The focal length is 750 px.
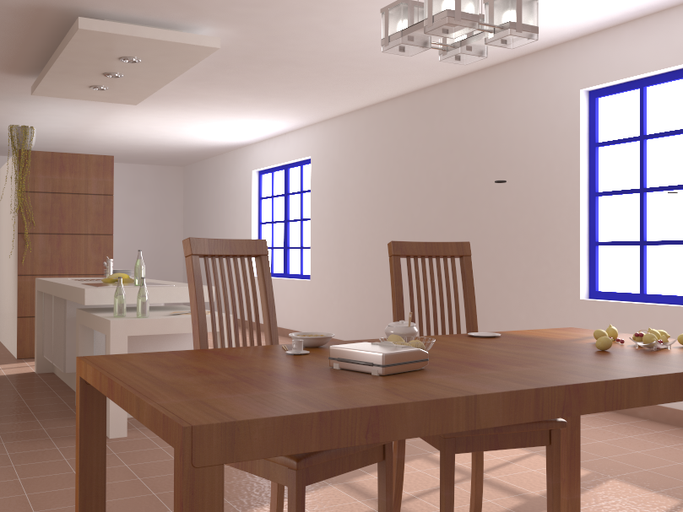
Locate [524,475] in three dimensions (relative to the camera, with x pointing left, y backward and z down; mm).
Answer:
(-838, -3468, 1005)

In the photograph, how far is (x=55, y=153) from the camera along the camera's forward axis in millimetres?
7203

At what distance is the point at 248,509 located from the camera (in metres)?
2.96

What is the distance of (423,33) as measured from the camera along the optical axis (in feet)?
6.48

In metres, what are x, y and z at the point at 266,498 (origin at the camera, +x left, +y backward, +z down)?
(0.31, -3.10, 1.00)

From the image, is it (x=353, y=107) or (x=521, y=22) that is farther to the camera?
(x=353, y=107)

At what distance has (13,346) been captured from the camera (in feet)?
24.1

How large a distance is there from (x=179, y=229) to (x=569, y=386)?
1156cm

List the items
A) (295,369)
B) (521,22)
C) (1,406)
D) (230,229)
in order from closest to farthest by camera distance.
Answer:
1. (295,369)
2. (521,22)
3. (1,406)
4. (230,229)

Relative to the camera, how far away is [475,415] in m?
1.46

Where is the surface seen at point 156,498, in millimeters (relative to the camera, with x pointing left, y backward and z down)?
(763, -3081, 1000)

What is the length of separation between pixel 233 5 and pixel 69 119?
14.6 ft

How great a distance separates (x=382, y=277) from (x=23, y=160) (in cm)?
361

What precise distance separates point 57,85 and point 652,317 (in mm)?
4707

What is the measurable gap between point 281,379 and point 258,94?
5.62m

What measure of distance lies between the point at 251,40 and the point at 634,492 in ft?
12.1

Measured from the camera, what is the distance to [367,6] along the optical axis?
14.7ft

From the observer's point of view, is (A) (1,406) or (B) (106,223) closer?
(A) (1,406)

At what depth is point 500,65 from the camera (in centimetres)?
584

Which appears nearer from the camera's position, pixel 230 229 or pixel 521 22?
pixel 521 22

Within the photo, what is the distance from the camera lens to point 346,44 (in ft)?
17.3

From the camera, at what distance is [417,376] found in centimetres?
167

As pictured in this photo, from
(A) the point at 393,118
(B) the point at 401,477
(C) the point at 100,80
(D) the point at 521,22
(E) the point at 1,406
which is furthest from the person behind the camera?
(A) the point at 393,118
